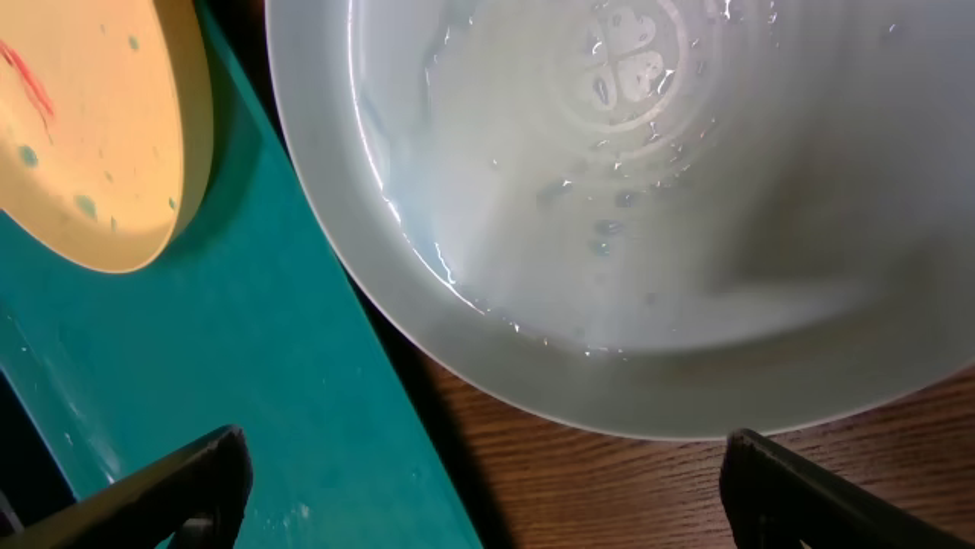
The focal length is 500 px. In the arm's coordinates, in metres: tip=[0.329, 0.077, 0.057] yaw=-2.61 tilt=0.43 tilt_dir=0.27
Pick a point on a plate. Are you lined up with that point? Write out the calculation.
Plate: at (107, 107)
Spot straight below the gripper: (566, 330)
Offset right in the picture ~ -0.194 m
Offset up in the picture ~ 0.062 m
Picture right, in the arm's axes = (cos(yaw), sin(yaw)) = (cos(-2.61), sin(-2.61)) = (-0.862, -0.507)
Picture up, in the arm's axes = (-sin(yaw), cos(yaw)) = (0.507, -0.862)
Move = offset right * picture right + offset up * picture up = -0.194 * (-0.862, -0.507) + 0.062 * (0.507, -0.862) = (0.199, 0.045) m
Goal = tip + move = (0.329, 0.077) + (0.199, 0.045) = (0.528, 0.122) m
Length of the move = sqrt(0.199**2 + 0.045**2) = 0.204 m
Lined up (within 0.02 m)? 0.204 >= 0.02, so no
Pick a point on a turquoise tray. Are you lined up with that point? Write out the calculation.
Turquoise tray: at (191, 345)
Spot straight below the gripper: (566, 330)
Offset right in the picture ~ -0.181 m
Offset up in the picture ~ -0.046 m
Picture right, in the arm's axes = (cos(yaw), sin(yaw)) = (cos(-2.61), sin(-2.61)) = (-0.862, -0.507)
Picture up, in the arm's axes = (-sin(yaw), cos(yaw)) = (0.507, -0.862)
Move = offset right * picture right + offset up * picture up = -0.181 * (-0.862, -0.507) + (-0.046) * (0.507, -0.862) = (0.133, 0.131) m
Goal = tip + move = (0.329, 0.077) + (0.133, 0.131) = (0.462, 0.208) m
Length of the move = sqrt(0.133**2 + 0.131**2) = 0.187 m
Lined up (within 0.02 m)? 0.187 >= 0.02, so no
